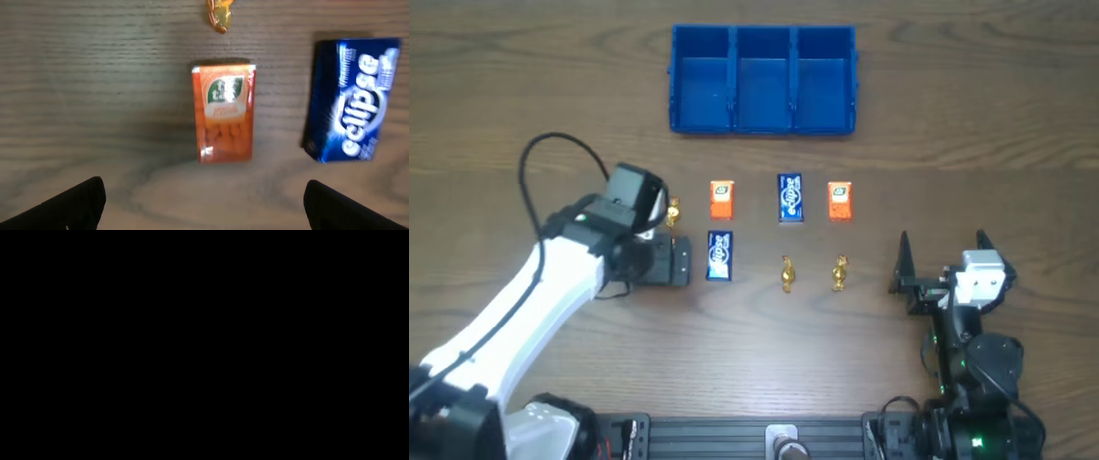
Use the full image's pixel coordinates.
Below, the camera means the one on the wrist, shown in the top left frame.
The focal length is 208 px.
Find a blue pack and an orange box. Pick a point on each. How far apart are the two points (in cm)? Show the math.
Blue pack: at (351, 98), depth ≈ 11.8 cm
Orange box: at (223, 111), depth ≈ 12.4 cm
Gap across the image ≈ 7.3 cm
Depth gap = 12.4 − 11.8 = 0.6 cm
Total distance = √(gap across the image² + depth gap²) = √(7.3² + 0.6²) = 7.3 cm
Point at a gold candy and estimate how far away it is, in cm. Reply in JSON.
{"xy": [220, 16], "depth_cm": 12.1}
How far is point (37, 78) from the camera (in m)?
0.127
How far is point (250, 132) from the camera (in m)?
0.130
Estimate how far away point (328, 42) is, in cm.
12.2
